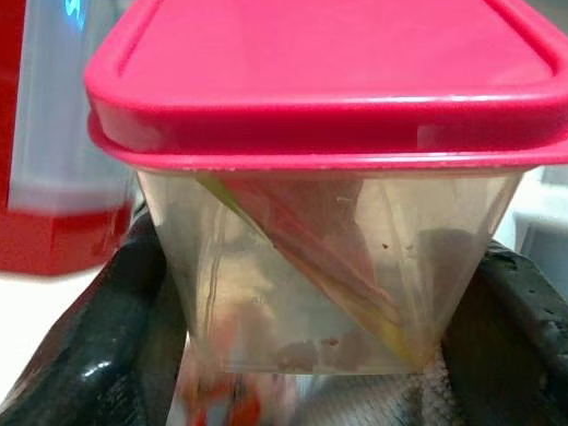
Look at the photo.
depth of the grey cloth near x=365, y=417
Roughly 81 mm.
Which has more distance from the camera: the spot at x=95, y=204 or the spot at x=494, y=257?
The spot at x=95, y=204.
So how much further back is the spot at x=115, y=6 than the spot at x=162, y=413, then?
Roughly 246 mm.
quick check: the spot at x=116, y=194 or the spot at x=25, y=89 closer to cam?
The spot at x=25, y=89.
Roughly how far is the spot at x=494, y=257 from the grey cloth near x=365, y=417 in the actual scene?
Roughly 37 mm.
How far into the scene is the spot at x=339, y=34, counting from the camera?
Roughly 64 mm.
Can you estimate how far the spot at x=95, y=204 is from the spot at x=115, y=6?
Roughly 150 mm.
